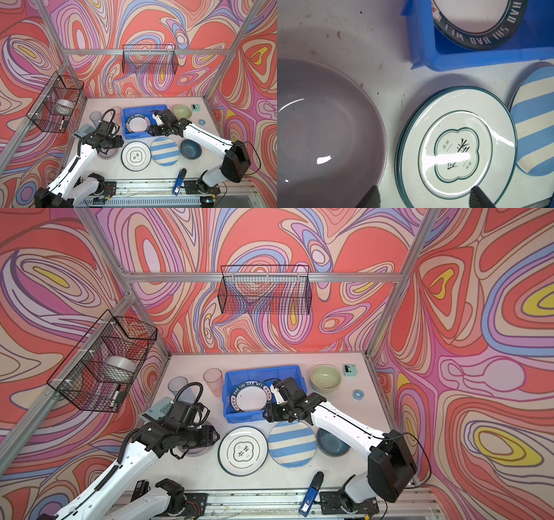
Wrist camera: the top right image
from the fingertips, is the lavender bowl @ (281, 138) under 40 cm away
Yep.
